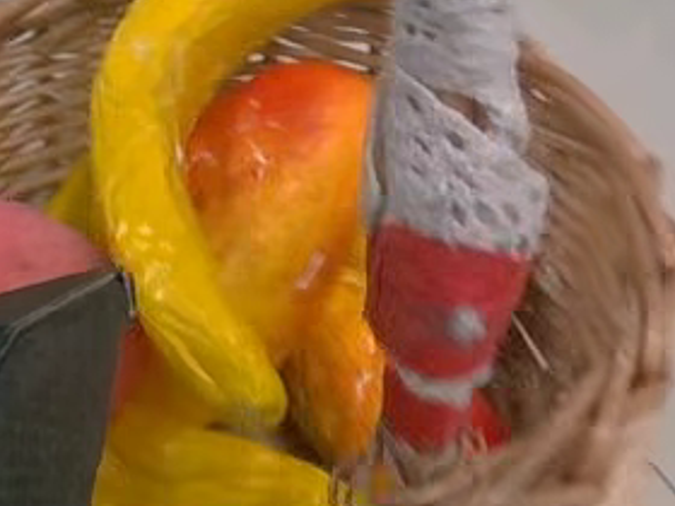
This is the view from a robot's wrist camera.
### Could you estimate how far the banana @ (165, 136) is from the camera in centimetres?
20.3 cm.

